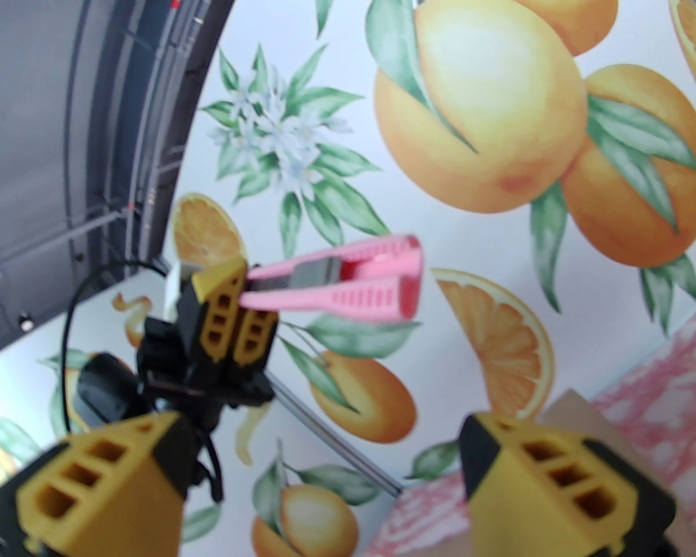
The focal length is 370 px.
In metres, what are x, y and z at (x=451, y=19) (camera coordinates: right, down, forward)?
(0.167, -0.323, 0.374)

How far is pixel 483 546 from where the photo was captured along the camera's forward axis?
0.06 meters

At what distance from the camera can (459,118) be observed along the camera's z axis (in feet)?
1.42

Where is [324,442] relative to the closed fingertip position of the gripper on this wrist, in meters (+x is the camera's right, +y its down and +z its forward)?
(-0.006, 0.424, 0.774)

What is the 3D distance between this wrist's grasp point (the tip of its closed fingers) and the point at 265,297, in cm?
11.8

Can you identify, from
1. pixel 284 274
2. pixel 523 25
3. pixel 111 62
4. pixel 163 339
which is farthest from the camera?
pixel 111 62

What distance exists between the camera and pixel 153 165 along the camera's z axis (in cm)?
240.4

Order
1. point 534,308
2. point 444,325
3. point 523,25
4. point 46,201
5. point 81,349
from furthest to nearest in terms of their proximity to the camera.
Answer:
point 46,201 > point 81,349 > point 444,325 > point 534,308 > point 523,25

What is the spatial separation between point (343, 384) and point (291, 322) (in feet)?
0.59

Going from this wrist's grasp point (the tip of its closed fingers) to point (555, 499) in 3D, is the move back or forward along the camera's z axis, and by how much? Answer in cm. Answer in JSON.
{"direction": "back", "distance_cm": 4.7}

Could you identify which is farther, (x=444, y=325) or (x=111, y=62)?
(x=111, y=62)

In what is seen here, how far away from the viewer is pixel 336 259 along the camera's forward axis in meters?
0.16

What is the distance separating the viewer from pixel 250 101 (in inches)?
24.14

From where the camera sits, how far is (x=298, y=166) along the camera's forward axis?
0.61 metres

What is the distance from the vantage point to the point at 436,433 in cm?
67.4

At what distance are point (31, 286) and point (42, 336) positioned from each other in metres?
3.02

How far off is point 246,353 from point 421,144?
385 mm

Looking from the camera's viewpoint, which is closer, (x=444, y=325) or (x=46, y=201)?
(x=444, y=325)

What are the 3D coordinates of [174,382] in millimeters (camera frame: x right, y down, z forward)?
(-98, 78, 209)

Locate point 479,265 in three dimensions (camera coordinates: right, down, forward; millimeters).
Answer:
(225, 5, 500)

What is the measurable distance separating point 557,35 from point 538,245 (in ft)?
0.96

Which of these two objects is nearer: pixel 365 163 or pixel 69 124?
pixel 365 163

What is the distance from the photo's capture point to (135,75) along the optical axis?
200.4cm

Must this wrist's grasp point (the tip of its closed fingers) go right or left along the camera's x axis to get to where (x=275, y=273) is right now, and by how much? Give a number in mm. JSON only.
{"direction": "left", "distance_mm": 30}

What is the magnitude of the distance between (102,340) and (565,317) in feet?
3.25

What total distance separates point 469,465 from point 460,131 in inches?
17.61

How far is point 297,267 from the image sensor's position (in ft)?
0.59
